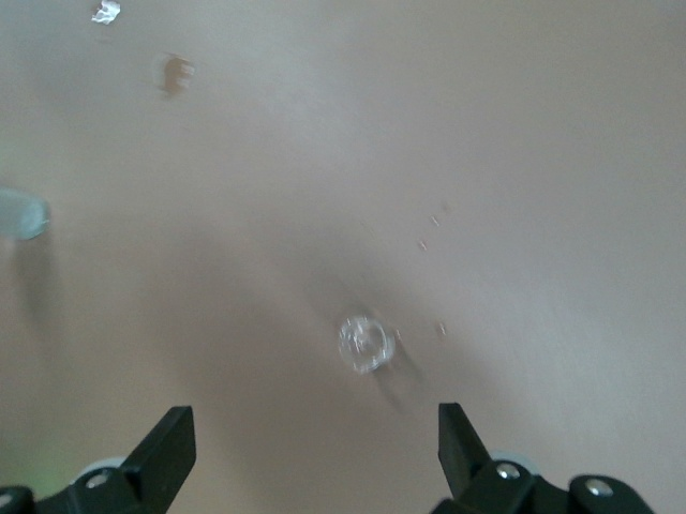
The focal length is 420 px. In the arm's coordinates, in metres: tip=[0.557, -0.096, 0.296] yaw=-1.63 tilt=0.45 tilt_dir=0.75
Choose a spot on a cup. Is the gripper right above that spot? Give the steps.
Cup: at (364, 344)
Going straight down, the gripper lands at: (426, 362)
Offset right in the picture ≈ -0.067 m
Offset up in the picture ≈ 0.020 m
Picture right, in the arm's axes = (cos(yaw), sin(yaw)) = (cos(-1.63), sin(-1.63)) = (-0.059, -0.998)
Picture up, in the arm's axes = (-sin(yaw), cos(yaw)) = (0.998, -0.059)
Move = offset right × picture right + offset up × picture up = -0.067 × (-0.059, -0.998) + 0.020 × (0.998, -0.059) = (0.024, 0.066) m
New position = tip + move = (0.557, -0.096) + (0.024, 0.066) = (0.581, -0.030) m
Length of the move = √(0.024² + 0.066²) = 0.070 m
Lined up (within 0.02 m)? 0.070 ≥ 0.02, so no
